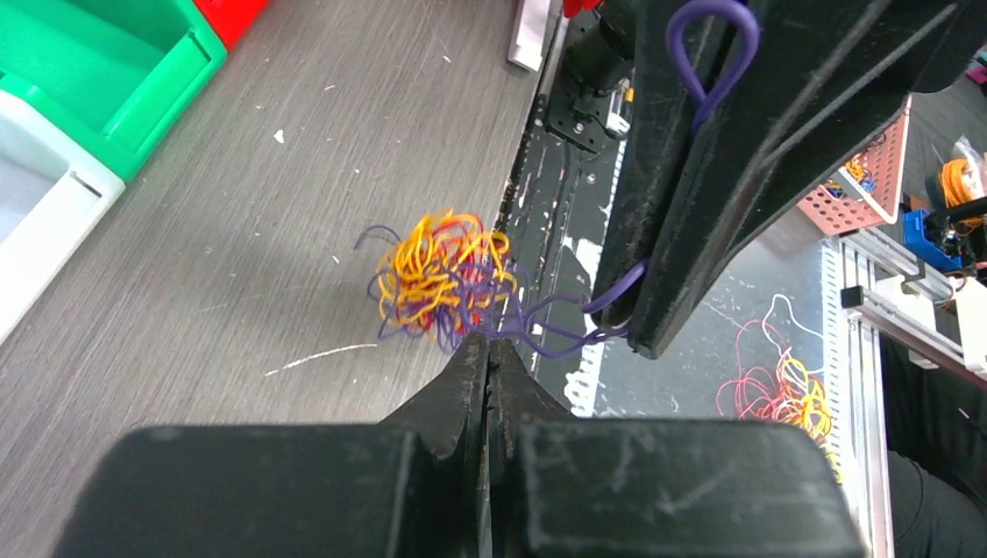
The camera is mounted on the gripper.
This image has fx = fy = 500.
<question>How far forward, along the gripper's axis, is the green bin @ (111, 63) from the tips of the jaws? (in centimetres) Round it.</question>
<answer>26 centimetres</answer>
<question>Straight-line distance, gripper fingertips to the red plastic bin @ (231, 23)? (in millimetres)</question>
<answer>346 millimetres</answer>
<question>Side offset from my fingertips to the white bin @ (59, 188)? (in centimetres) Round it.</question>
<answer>left: 24 centimetres</answer>
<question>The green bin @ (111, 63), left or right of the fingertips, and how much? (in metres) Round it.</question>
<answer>left: 0.26 metres</answer>
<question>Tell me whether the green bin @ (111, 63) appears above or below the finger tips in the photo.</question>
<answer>above</answer>
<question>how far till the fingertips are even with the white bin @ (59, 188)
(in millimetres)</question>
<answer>138 millimetres</answer>
